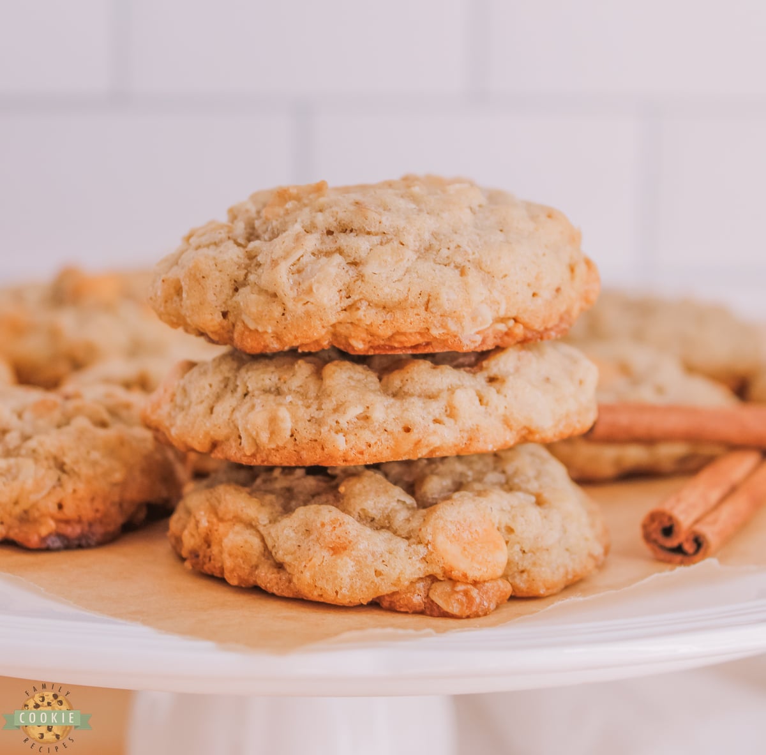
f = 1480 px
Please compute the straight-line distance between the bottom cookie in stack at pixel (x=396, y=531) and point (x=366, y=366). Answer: 2.8 centimeters
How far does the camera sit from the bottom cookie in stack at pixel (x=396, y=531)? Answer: 24.6 centimeters
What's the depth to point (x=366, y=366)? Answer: 25.1 centimeters
